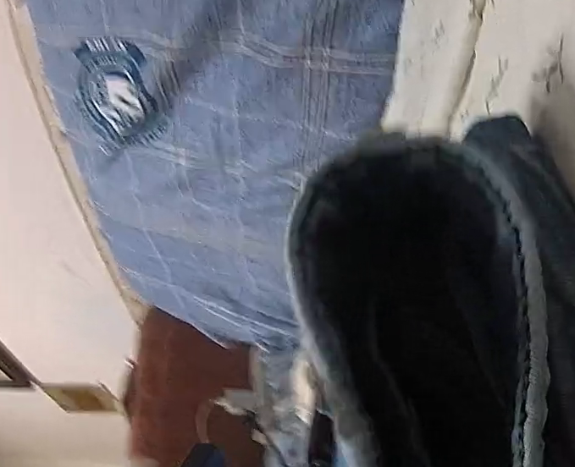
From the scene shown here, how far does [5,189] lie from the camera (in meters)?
1.057

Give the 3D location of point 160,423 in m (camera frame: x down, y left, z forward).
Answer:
(0.438, 0.313, 1.153)

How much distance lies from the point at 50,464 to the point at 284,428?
2.620m

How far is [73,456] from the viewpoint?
2574 millimetres

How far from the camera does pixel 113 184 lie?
2.236 ft

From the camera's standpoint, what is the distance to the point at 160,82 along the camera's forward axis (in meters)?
0.504

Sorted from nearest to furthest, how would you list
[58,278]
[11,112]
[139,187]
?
1. [139,187]
2. [11,112]
3. [58,278]

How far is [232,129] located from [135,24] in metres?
0.146

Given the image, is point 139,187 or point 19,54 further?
point 19,54

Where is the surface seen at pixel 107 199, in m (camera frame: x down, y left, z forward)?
(-0.055, 0.260, 0.721)

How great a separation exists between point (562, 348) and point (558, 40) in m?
0.093

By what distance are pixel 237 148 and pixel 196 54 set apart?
0.115 m

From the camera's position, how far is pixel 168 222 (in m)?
0.695

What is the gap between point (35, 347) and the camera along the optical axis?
1623 millimetres

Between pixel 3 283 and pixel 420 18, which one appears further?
pixel 3 283

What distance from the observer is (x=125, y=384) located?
50.12 inches

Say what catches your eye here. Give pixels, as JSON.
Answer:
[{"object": "jeans", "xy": [429, 390]}]

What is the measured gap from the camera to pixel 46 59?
55.6 centimetres
